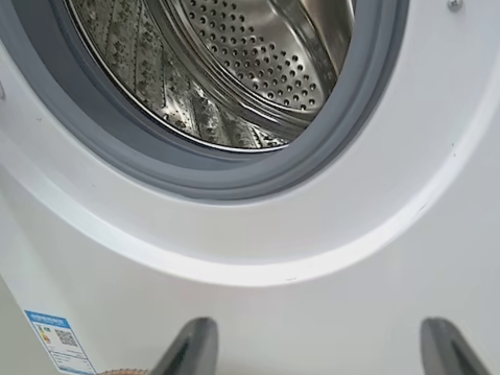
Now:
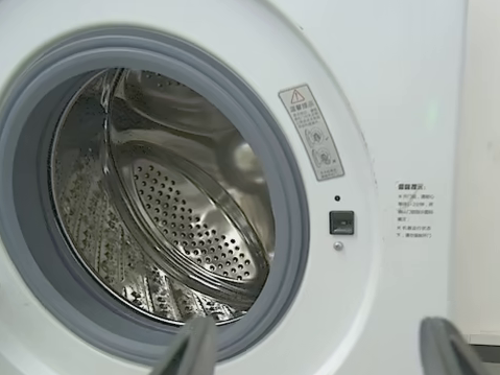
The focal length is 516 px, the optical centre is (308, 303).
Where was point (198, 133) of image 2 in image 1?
out of view
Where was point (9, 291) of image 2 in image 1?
[18, 103]
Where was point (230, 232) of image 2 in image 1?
[292, 46]
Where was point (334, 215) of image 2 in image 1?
out of view
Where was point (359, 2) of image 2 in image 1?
out of view
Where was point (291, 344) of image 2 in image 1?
[373, 165]
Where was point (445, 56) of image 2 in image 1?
out of view
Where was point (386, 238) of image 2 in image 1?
out of view
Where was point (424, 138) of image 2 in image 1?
out of view
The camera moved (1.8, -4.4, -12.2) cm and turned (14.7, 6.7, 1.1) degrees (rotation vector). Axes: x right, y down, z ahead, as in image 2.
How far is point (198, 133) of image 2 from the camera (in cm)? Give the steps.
In image 1: out of view, so can't triangulate
Estimated depth ≈ 84.5 cm
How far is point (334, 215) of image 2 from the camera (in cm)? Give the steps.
In image 1: out of view, so can't triangulate
Estimated depth ≈ 46.3 cm
